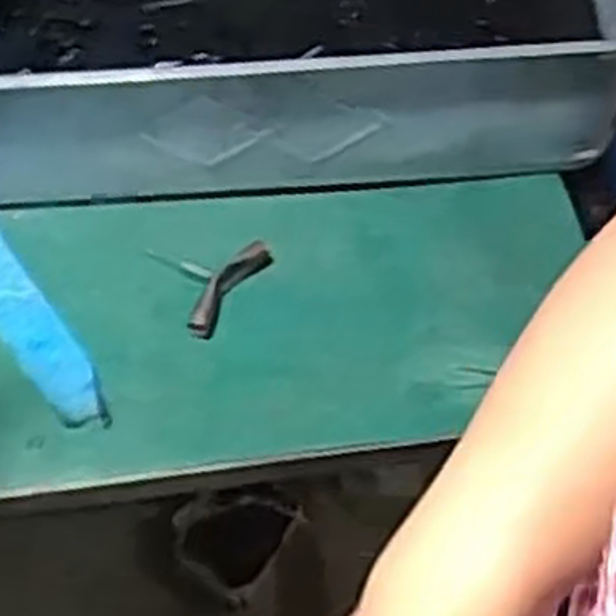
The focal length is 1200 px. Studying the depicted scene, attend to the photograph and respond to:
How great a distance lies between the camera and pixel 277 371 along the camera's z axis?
2.441 feet

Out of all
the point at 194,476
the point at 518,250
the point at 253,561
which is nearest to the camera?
the point at 194,476

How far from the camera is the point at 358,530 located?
1.344 meters

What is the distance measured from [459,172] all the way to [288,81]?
0.152m

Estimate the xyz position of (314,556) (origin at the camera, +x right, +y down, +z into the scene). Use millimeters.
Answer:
(7, 272, 1341)

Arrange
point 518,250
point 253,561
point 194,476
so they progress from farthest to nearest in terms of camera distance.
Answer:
point 253,561 > point 518,250 > point 194,476

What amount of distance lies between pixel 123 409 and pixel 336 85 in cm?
23.5

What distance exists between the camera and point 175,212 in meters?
0.811

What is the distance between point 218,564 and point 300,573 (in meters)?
0.093

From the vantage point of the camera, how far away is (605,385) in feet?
1.469

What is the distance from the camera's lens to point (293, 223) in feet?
2.672

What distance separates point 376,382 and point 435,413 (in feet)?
0.132

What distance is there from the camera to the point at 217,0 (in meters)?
0.857

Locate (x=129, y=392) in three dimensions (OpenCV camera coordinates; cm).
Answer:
(-10.9, 5.1, 74.0)

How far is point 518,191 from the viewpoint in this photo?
0.810 m

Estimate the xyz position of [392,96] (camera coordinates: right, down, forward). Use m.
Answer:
(0.052, -0.130, 0.730)

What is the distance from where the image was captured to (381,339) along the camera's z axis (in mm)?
754

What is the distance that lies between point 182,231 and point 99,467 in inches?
7.02

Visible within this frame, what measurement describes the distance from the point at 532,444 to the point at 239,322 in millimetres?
343

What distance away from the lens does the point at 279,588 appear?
4.351 ft

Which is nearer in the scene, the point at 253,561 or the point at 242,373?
the point at 242,373

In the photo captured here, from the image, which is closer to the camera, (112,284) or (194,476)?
(194,476)
